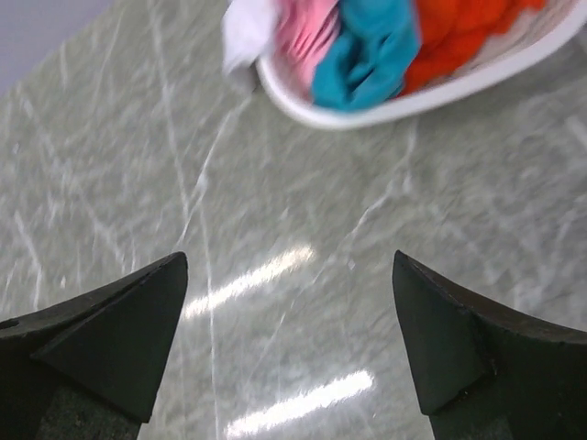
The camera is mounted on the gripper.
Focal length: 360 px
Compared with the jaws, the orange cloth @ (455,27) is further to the right in the image.
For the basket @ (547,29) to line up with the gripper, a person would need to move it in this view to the left.
